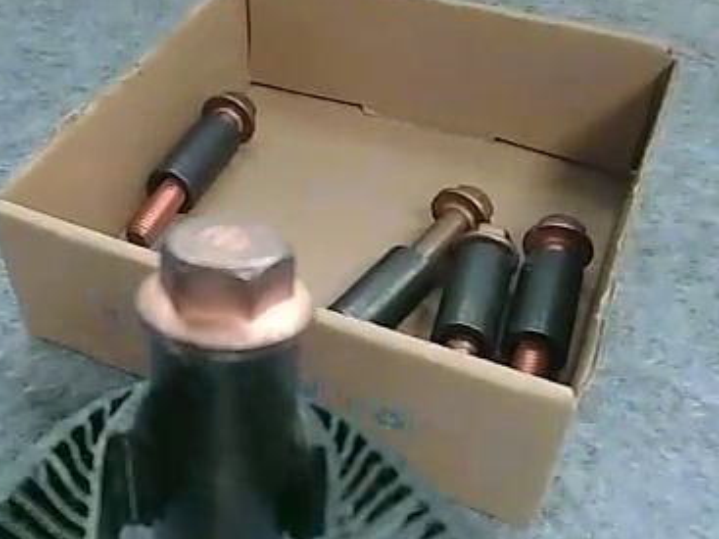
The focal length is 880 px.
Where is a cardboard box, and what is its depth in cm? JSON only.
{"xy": [396, 95], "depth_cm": 33.1}
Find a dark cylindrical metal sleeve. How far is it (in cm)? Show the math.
Location: (204, 151)
Edges: (177, 143), (217, 178)
Apparent size = √((217 - 177)² + (178 - 143)²) = 53 px
Physical size ≈ 1.8 cm
Depth = focal length · physical size / apparent size = 880 · 1.8 / 53 = 29.9 cm
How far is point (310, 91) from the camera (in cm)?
34.7
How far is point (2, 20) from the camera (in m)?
0.41
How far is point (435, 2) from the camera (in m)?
0.30
